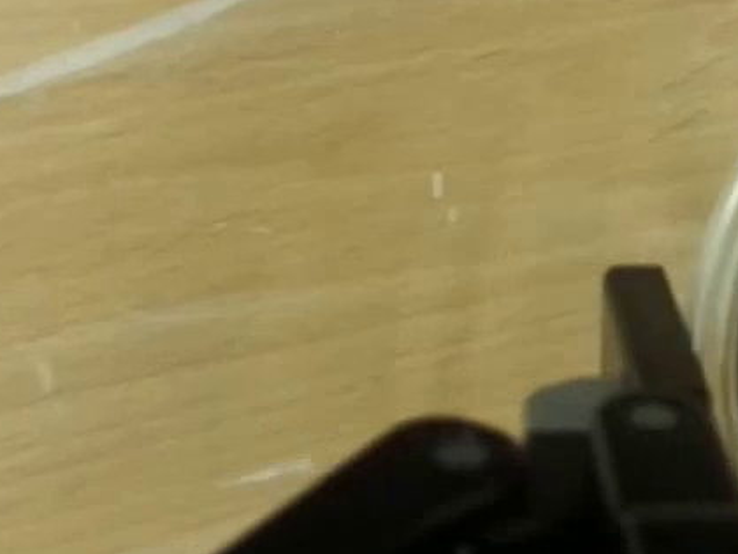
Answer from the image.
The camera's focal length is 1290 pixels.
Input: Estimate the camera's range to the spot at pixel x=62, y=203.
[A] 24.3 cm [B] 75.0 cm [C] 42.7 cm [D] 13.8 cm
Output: A
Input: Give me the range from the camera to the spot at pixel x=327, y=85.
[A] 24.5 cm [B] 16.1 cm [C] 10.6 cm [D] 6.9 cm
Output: A
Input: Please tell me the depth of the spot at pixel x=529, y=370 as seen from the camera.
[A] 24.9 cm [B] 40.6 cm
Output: A
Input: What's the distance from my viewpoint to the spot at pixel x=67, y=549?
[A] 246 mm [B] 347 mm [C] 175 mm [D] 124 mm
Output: A
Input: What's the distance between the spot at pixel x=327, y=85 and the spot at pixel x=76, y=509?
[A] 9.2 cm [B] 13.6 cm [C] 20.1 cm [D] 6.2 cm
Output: A
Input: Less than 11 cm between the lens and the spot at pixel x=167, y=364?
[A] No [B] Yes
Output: A
